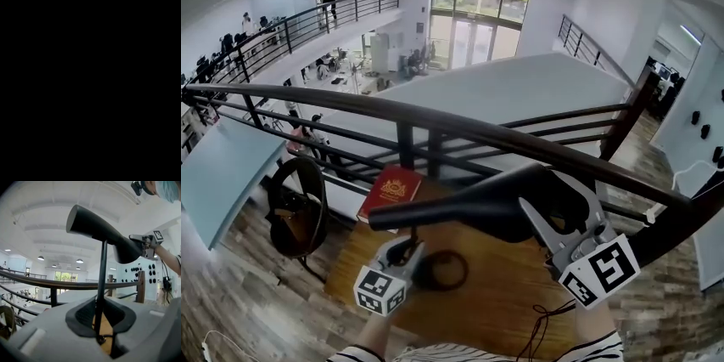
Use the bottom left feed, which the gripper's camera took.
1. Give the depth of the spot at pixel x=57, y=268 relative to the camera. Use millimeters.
About 6111 millimeters from the camera.
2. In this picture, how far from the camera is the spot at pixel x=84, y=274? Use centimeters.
666.4 centimeters from the camera.
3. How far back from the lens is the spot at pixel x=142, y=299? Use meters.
Its depth is about 0.904 meters.
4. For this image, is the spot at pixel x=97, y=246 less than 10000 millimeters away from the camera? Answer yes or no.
Yes
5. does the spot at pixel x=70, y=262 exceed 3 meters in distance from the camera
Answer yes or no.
Yes
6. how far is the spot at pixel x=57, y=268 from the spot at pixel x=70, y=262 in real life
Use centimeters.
I get 173.6 centimeters.
